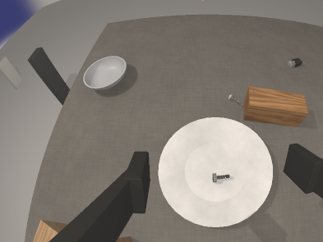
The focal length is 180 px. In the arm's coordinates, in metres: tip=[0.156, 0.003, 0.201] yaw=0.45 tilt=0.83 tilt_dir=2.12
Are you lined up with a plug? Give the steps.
Plug: at (295, 62)
Going straight down, the gripper lands at: (209, 193)
Error right in the image ≈ 0.224 m
Error up in the image ≈ 0.229 m
Image right, in the arm's axes = (cos(yaw), sin(yaw)) = (cos(0.45), sin(0.45)) = (0.900, 0.435)
Image up, in the arm's axes = (-sin(yaw), cos(yaw)) = (-0.435, 0.900)
Move = error right × image right + error up × image up = 0.224 × (0.900, 0.435) + 0.229 × (-0.435, 0.900) = (0.102, 0.304) m
New position = tip + move = (0.156, 0.003) + (0.102, 0.304) = (0.258, 0.307) m
Distance to move = √(0.102² + 0.304²) = 0.321 m
Lined up (within 0.02 m)? 0.321 ≥ 0.02, so no
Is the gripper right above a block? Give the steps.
Block: at (274, 107)
Going straight down, the gripper lands at: (209, 193)
Error right in the image ≈ 0.104 m
Error up in the image ≈ 0.100 m
Image right, in the arm's axes = (cos(yaw), sin(yaw)) = (cos(0.45), sin(0.45)) = (0.900, 0.435)
Image up, in the arm's axes = (-sin(yaw), cos(yaw)) = (-0.435, 0.900)
Move = error right × image right + error up × image up = 0.104 × (0.900, 0.435) + 0.100 × (-0.435, 0.900) = (0.050, 0.135) m
New position = tip + move = (0.156, 0.003) + (0.050, 0.135) = (0.206, 0.138) m
Distance to move = √(0.050² + 0.135²) = 0.144 m
Lined up (within 0.02 m)? 0.144 ≥ 0.02, so no
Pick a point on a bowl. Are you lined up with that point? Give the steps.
Bowl: at (104, 73)
Going straight down, the gripper lands at: (209, 193)
Error right in the image ≈ -0.186 m
Error up in the image ≈ 0.240 m
Image right, in the arm's axes = (cos(yaw), sin(yaw)) = (cos(0.45), sin(0.45)) = (0.900, 0.435)
Image up, in the arm's axes = (-sin(yaw), cos(yaw)) = (-0.435, 0.900)
Move = error right × image right + error up × image up = -0.186 × (0.900, 0.435) + 0.240 × (-0.435, 0.900) = (-0.272, 0.135) m
New position = tip + move = (0.156, 0.003) + (-0.272, 0.135) = (-0.116, 0.138) m
Distance to move = √((-0.272)² + 0.135²) = 0.304 m
Lined up (within 0.02 m)? 0.304 ≥ 0.02, so no
